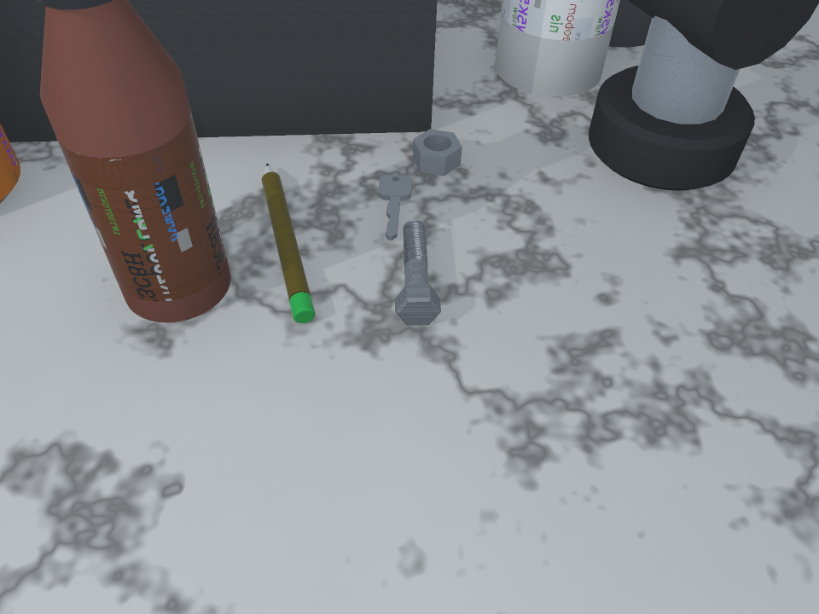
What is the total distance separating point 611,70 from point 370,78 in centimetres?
19.1

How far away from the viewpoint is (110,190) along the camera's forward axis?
0.274m

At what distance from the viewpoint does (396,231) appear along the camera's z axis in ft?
1.227

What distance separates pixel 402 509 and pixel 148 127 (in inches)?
6.84

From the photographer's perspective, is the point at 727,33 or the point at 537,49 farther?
the point at 537,49

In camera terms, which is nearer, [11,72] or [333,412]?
[333,412]

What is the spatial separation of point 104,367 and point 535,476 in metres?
0.195

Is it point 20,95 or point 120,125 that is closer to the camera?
point 120,125

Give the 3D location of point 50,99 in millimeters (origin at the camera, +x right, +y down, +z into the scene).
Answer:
(-130, -75, 252)

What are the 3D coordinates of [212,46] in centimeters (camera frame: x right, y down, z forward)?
(-11.1, -14.6, 39.1)

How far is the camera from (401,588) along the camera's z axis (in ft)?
0.821

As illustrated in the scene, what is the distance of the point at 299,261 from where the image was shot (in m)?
0.349

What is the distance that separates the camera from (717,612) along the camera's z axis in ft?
0.809

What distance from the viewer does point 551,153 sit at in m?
0.430

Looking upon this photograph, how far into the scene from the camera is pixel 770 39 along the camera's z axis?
350 mm

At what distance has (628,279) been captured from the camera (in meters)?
0.357

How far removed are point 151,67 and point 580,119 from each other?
0.290m
